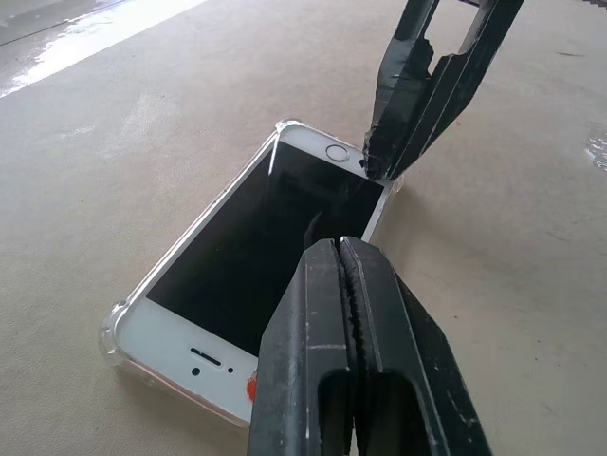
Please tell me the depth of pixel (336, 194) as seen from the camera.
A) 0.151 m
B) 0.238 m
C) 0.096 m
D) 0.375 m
A)
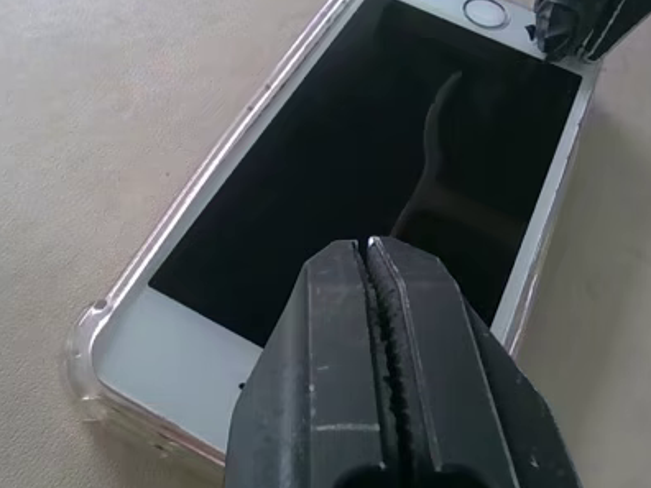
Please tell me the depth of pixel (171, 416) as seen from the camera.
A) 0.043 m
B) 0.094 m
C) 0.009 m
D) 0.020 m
B)
